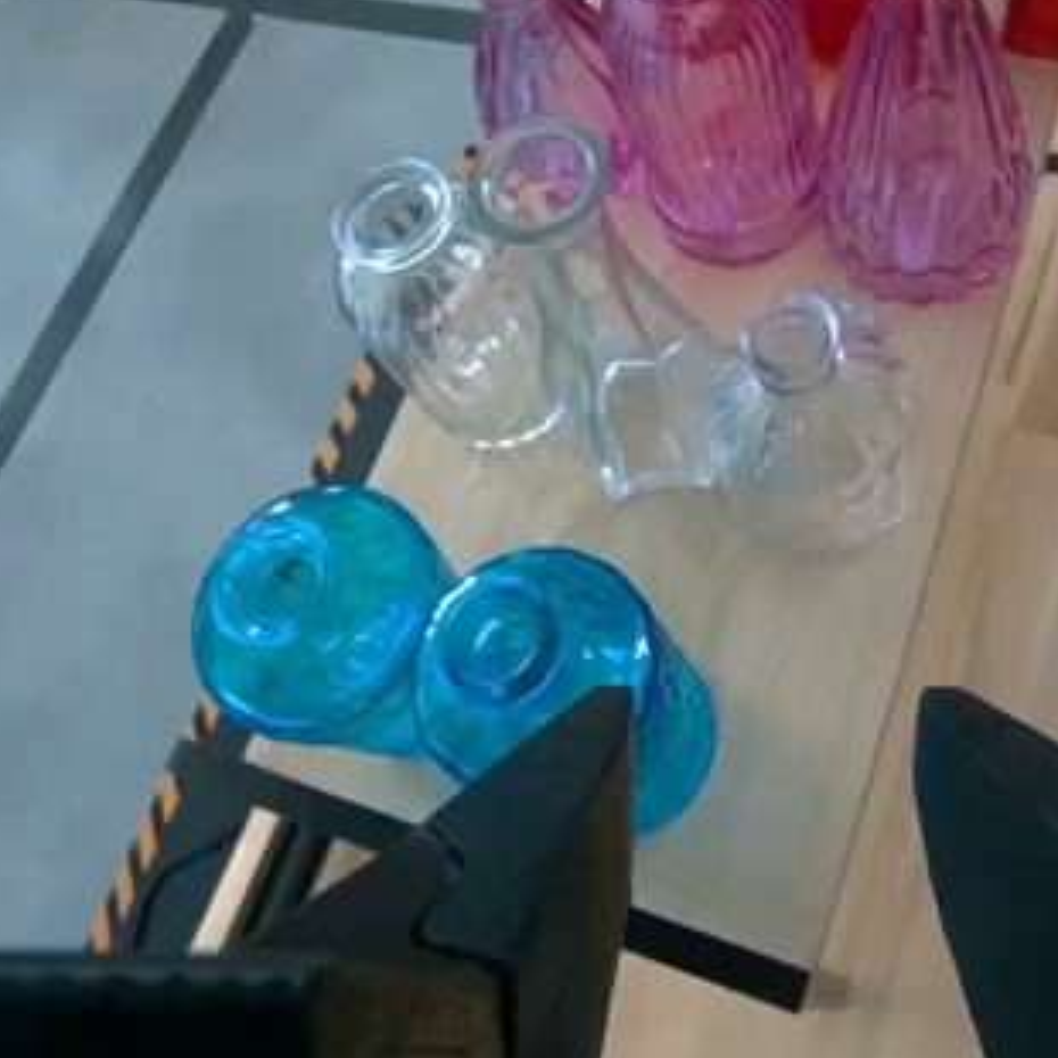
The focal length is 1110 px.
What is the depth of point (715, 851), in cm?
31.9
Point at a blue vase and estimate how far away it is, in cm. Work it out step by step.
Location: (329, 575)
Opposite edges: (297, 738), (342, 490)
Size in pixels = √((342 - 297)² + (738 - 490)²) = 252 px
Real size ≈ 6.5 cm
Depth = focal length × real size / size in pixels = 1110 × 6.5 / 252 = 28.6 cm
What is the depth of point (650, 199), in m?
0.400
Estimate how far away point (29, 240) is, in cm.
190.9
